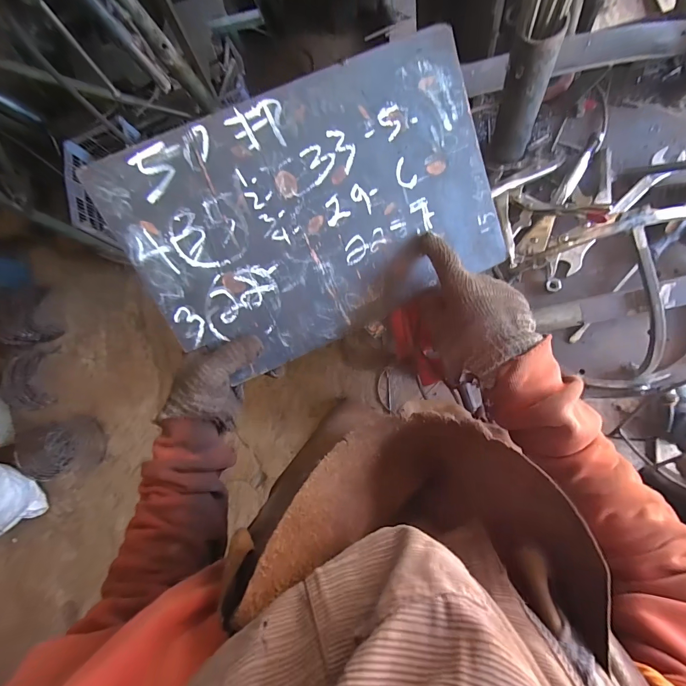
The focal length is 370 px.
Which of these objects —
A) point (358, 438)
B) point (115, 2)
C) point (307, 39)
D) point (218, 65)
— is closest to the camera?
point (358, 438)

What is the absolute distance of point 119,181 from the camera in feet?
1.129

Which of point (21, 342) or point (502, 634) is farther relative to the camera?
point (21, 342)

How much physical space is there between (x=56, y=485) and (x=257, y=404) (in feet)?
2.979

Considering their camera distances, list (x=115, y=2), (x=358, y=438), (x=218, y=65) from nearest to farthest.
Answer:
(x=358, y=438)
(x=115, y=2)
(x=218, y=65)

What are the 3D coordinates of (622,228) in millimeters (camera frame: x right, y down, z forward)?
(301, -123, 394)

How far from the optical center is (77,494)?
1.517m

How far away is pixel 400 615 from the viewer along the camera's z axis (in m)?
0.128

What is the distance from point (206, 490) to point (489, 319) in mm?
351

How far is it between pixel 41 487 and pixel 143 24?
65.26 inches

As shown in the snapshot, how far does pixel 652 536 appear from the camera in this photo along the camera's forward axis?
0.282m

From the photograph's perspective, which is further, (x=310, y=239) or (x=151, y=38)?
(x=151, y=38)

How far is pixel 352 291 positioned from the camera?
1.393ft

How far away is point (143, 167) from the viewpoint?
1.136 ft

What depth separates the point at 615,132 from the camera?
0.534 m

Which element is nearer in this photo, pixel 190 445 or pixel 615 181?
pixel 190 445

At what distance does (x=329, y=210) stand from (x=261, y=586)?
34.2 centimetres

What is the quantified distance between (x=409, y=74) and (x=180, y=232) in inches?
11.14

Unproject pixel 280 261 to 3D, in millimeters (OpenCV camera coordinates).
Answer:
(-68, -89, 401)

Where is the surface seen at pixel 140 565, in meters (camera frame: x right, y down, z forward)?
(-0.184, 0.201, 0.332)

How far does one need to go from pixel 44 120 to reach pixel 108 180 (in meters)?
1.767

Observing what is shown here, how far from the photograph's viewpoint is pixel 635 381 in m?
0.462

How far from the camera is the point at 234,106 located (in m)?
0.347
